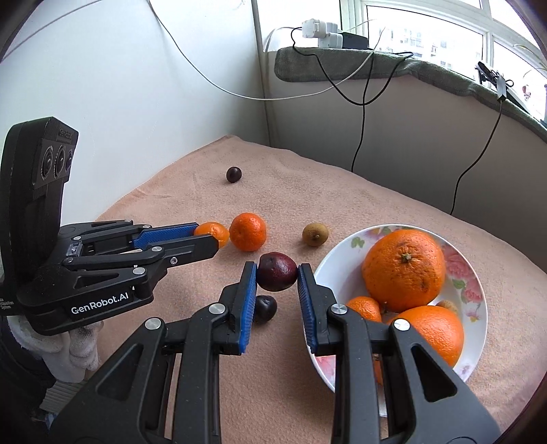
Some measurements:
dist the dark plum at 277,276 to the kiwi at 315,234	10.8 centimetres
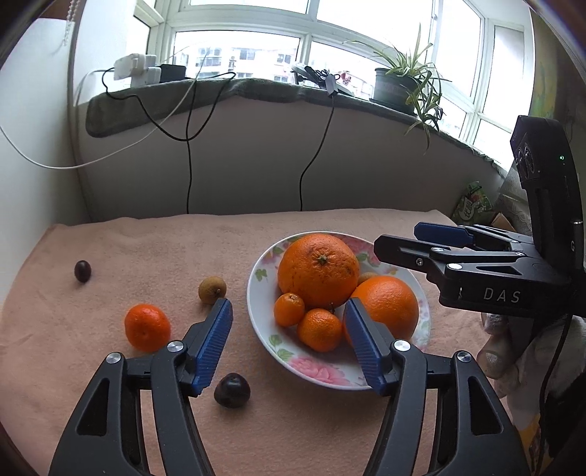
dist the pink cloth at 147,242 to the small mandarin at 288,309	20.3 centimetres
